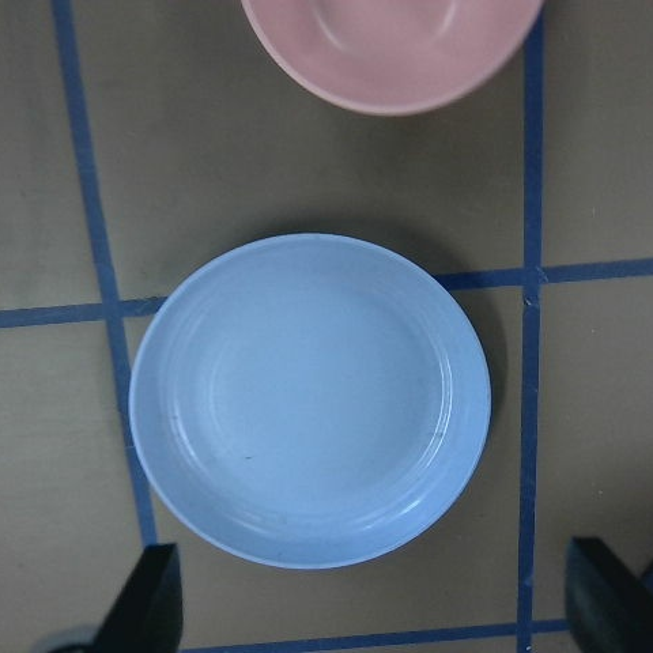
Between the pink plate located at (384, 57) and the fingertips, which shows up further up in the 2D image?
The pink plate located at (384, 57) is further up in the 2D image.
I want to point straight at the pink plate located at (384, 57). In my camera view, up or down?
Should be up.
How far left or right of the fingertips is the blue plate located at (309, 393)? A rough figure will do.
It's 2 cm to the left.
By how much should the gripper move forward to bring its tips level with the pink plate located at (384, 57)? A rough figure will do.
17 cm along the approach axis.
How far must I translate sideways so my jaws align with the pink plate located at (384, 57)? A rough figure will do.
My estimate is 2 cm to the right.
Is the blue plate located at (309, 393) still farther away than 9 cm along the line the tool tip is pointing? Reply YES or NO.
YES
